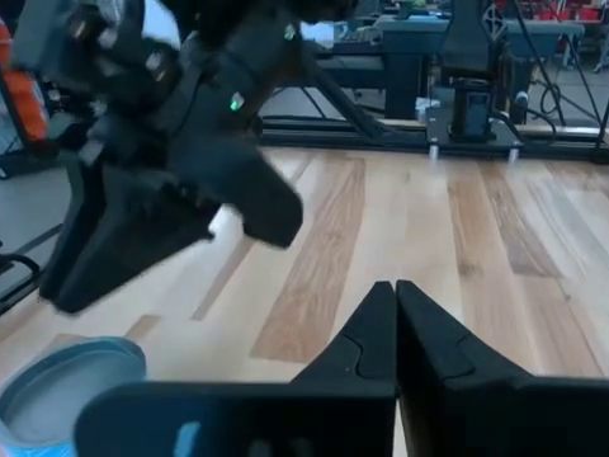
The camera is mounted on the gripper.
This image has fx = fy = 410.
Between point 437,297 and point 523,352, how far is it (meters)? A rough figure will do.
0.07
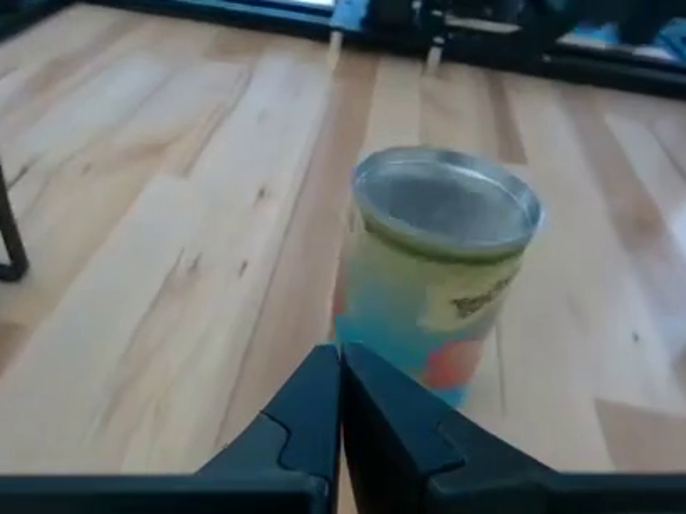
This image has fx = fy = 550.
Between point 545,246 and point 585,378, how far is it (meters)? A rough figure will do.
0.11
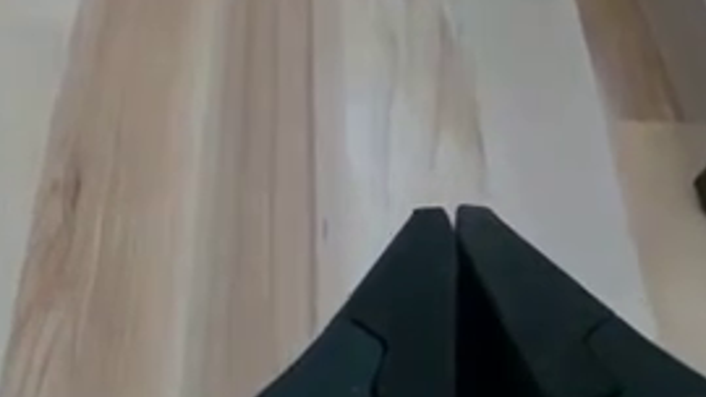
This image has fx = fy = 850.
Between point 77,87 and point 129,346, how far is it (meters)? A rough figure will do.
0.08
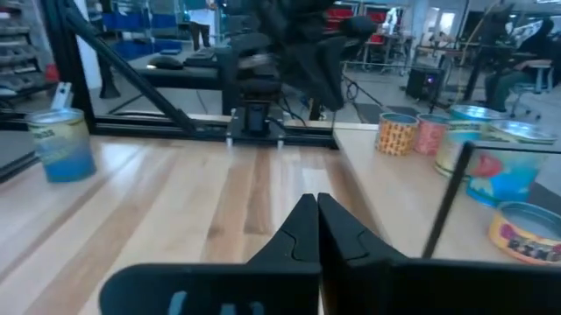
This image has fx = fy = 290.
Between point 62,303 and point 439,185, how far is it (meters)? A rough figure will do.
0.46
